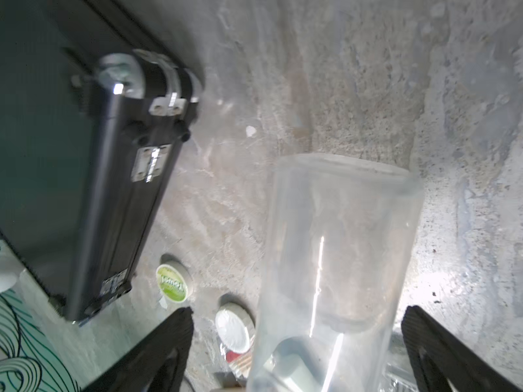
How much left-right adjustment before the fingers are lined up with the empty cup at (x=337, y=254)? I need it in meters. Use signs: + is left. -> -0.030
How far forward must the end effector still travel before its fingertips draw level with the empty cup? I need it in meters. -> 0.059
